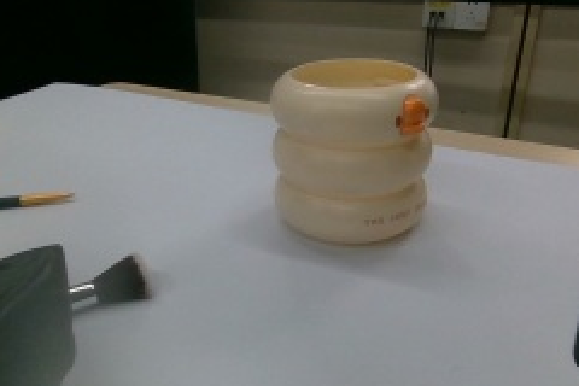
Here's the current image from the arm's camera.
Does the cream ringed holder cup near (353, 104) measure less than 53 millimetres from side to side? No
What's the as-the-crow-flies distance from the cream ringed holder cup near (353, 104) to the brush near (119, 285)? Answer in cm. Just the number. 16.2
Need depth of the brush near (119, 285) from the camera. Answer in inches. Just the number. 11.3
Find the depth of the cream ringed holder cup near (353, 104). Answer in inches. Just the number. 11.3
